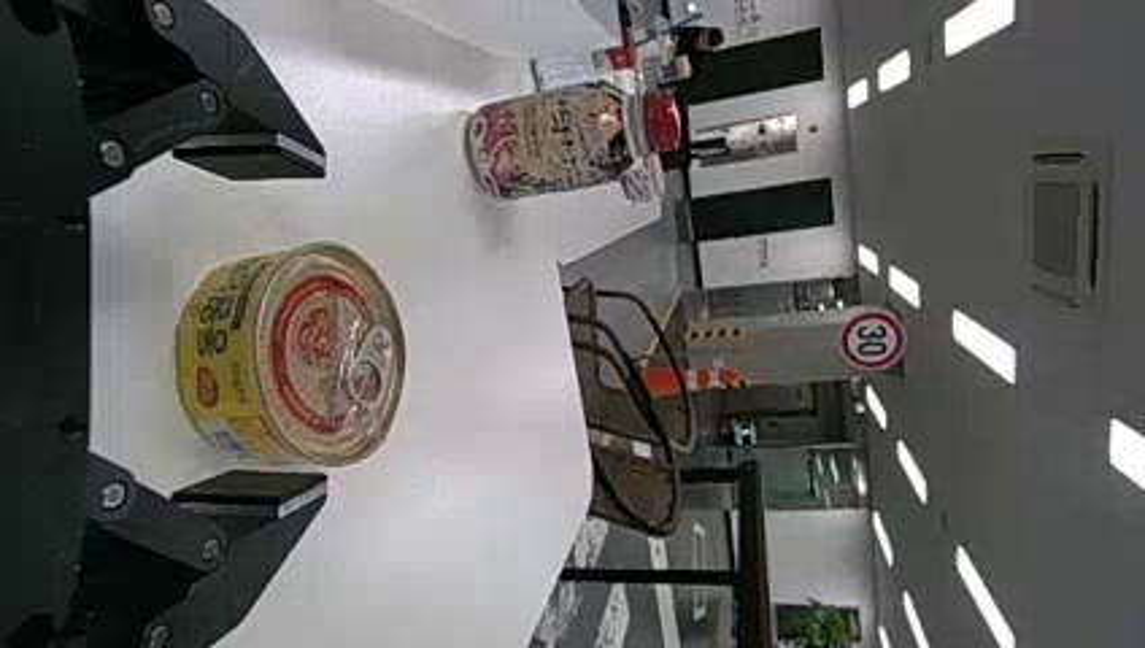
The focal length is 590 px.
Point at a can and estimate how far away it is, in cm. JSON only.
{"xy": [287, 336], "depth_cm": 18.3}
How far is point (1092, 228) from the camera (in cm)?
286.8
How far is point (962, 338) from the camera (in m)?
4.522
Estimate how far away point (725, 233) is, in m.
8.425
